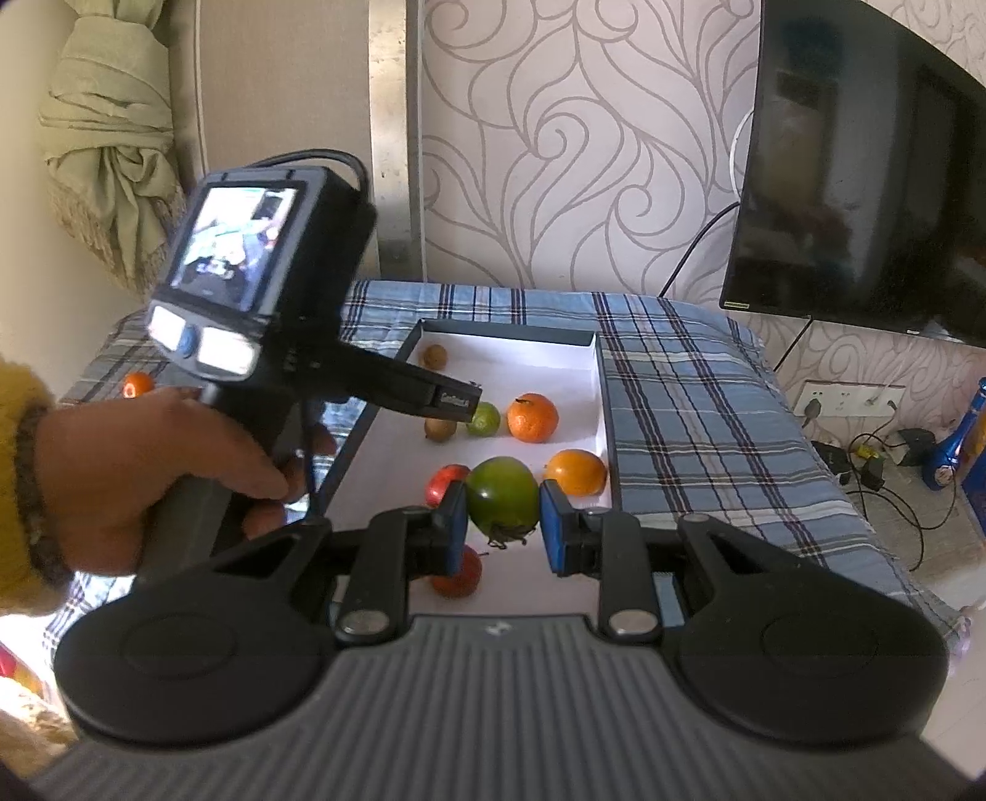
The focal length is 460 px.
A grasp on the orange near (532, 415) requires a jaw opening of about 3.8 centimeters.
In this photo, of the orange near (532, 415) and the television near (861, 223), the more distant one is the television.
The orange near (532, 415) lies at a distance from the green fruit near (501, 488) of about 19.8 centimeters.
